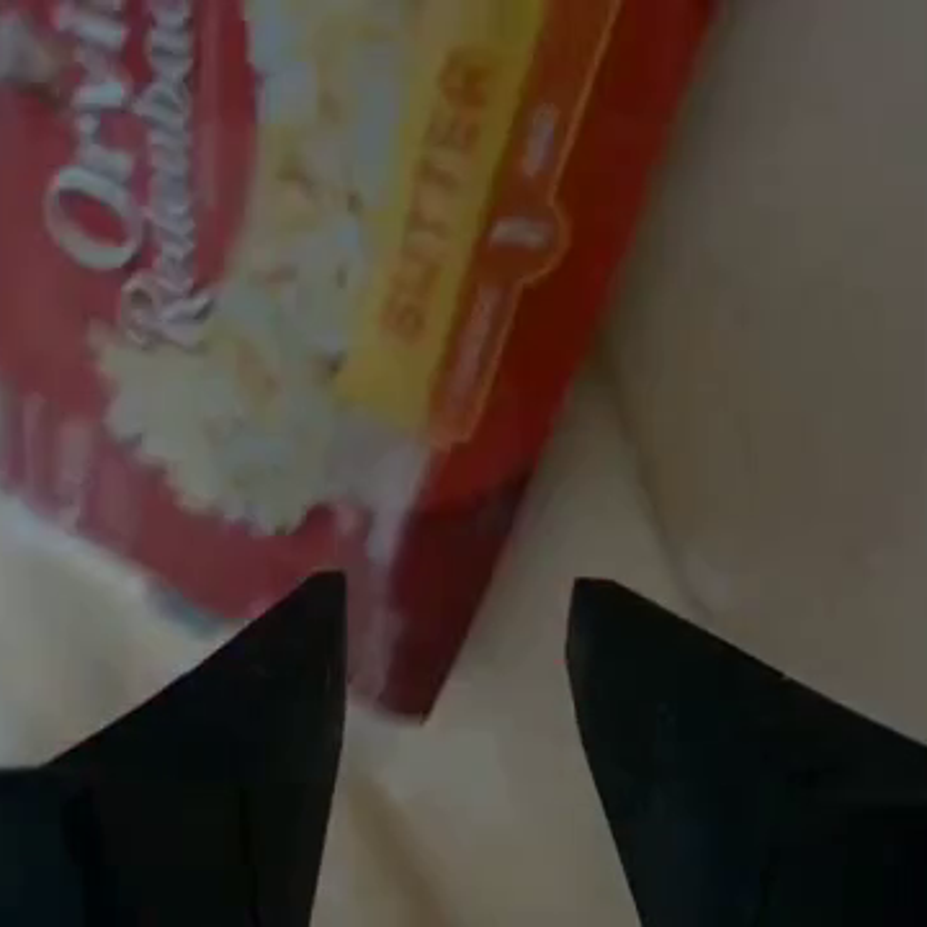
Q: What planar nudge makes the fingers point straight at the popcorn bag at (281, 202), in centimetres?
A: left by 2.5; up by 5.1
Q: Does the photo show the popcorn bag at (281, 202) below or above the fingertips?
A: above
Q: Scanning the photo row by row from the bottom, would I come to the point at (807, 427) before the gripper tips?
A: no
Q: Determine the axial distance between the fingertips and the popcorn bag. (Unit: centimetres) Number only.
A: 1.8
